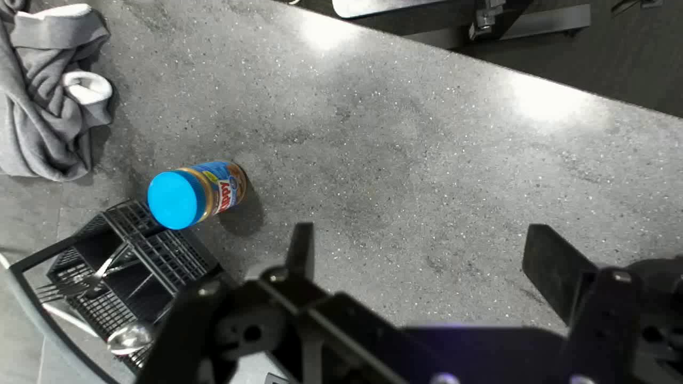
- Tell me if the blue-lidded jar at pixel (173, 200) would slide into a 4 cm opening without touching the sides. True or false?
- False.
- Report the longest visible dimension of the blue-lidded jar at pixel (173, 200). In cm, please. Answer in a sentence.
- Lengthwise, the blue-lidded jar at pixel (173, 200) comes in at around 14.6 cm.
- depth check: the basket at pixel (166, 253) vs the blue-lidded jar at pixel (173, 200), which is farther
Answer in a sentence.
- Checking the basket at pixel (166, 253) against the blue-lidded jar at pixel (173, 200), the farther from the camera turns out to be the basket.
